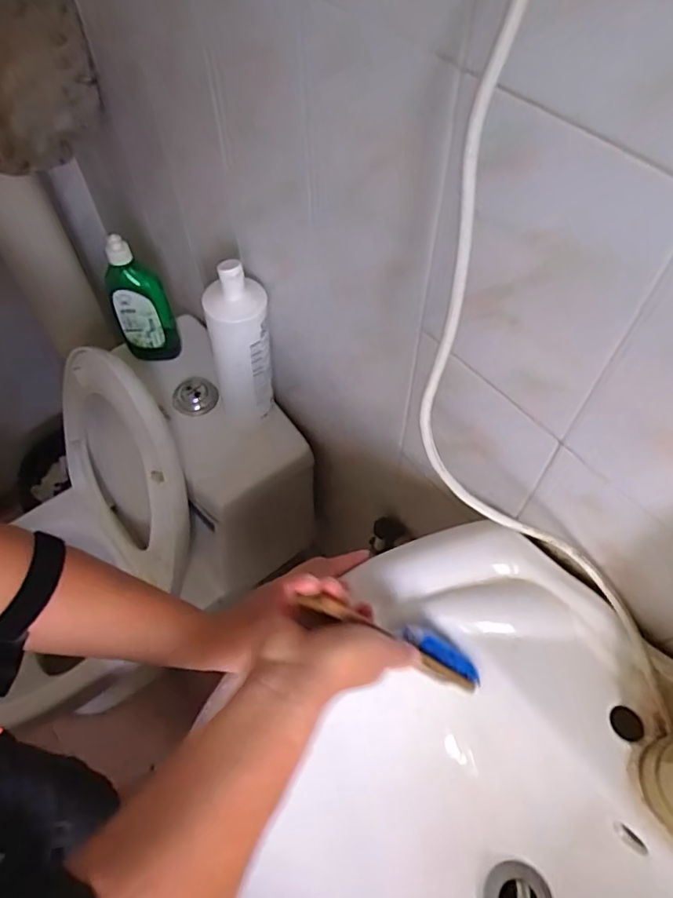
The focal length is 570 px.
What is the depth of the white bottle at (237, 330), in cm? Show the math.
Endpoints: (226, 260), (259, 418)
Actual size ≈ 20.1 cm
Size in pixels = √((259 - 226)² + (418 - 260)²) = 161 px
Distance from the camera = focal length × actual size / size in pixels = 570 × 20.1 / 161 = 71.2 cm
